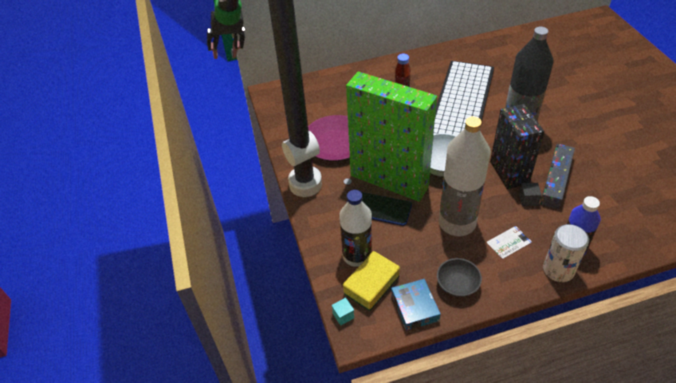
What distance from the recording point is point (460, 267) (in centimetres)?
128.6

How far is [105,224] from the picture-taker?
2.288 metres

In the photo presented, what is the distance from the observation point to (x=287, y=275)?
2.088 m

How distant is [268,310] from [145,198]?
754 millimetres

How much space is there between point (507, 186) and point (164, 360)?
3.964 ft

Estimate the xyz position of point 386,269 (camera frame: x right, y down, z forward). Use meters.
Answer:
(0.103, 0.166, 1.263)

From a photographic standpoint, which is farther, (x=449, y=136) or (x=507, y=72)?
(x=507, y=72)

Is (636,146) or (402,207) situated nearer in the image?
(402,207)

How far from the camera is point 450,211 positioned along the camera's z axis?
130.6 centimetres

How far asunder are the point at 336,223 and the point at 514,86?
1.810ft

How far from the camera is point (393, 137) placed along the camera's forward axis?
1.324 meters

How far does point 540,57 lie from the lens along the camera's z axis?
53.81 inches

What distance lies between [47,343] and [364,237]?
1.310 m

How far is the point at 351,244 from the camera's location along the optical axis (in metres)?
1.258

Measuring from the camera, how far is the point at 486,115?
5.343ft

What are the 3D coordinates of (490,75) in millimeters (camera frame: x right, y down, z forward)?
(446, -339, 1722)

